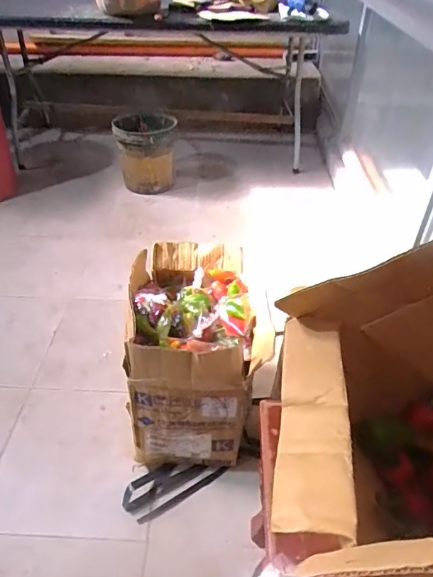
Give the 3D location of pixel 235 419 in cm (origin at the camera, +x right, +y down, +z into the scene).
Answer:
(4.2, 29.5, 100.7)

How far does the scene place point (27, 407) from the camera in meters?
1.287

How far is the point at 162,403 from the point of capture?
98.4 cm

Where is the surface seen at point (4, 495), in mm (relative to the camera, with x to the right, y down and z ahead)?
(-490, 478, 1034)

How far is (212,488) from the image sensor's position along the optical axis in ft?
3.597

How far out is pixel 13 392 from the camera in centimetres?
133.3

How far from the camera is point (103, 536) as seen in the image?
40.45 inches

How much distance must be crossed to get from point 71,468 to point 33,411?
247 mm

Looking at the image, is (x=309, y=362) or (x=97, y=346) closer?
(x=309, y=362)

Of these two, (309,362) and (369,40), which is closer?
(309,362)

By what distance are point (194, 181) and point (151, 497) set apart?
1811 millimetres

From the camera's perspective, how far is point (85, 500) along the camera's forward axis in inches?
42.01

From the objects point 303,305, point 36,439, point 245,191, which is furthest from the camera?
point 245,191

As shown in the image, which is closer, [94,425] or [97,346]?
[94,425]

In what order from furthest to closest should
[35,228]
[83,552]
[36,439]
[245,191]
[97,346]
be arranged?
[245,191], [35,228], [97,346], [36,439], [83,552]

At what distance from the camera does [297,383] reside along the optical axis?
49.7cm

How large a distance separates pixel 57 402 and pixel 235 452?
1.783 ft

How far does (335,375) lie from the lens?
1.578 feet

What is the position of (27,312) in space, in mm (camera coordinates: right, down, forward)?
(-703, 88, 1663)

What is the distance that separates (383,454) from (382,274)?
0.785 feet

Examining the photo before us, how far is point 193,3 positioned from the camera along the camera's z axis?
2.441 m

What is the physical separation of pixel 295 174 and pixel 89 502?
1976mm

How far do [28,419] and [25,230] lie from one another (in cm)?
110.8
